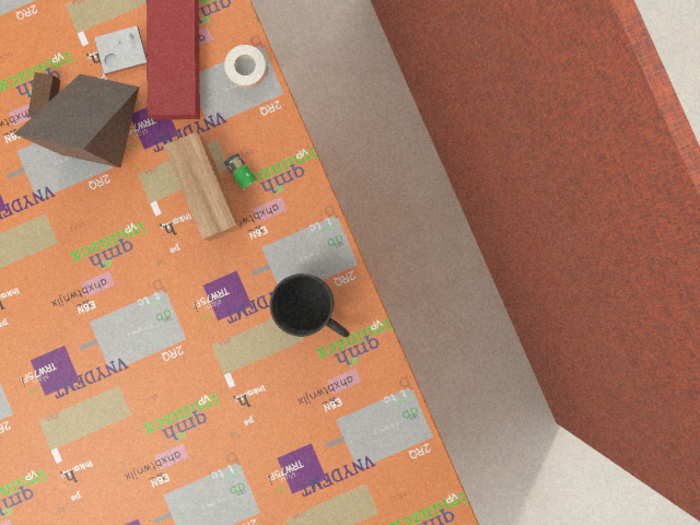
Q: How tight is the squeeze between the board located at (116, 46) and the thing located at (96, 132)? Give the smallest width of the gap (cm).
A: 0.6
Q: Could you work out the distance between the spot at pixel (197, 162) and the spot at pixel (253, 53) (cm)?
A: 19.1
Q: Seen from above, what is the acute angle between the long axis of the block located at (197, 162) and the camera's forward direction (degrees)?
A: 22
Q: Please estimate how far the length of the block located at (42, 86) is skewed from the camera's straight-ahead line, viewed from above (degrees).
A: 10
